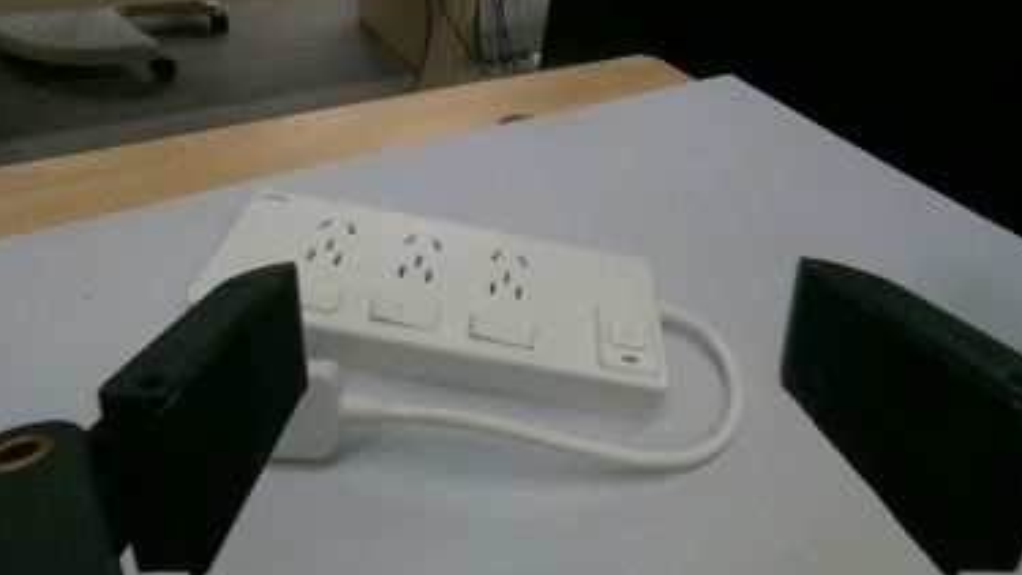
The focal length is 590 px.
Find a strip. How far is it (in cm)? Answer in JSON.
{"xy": [440, 301], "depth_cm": 27.2}
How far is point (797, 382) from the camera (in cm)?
9.8
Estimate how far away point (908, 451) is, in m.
0.08
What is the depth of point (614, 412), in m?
0.27
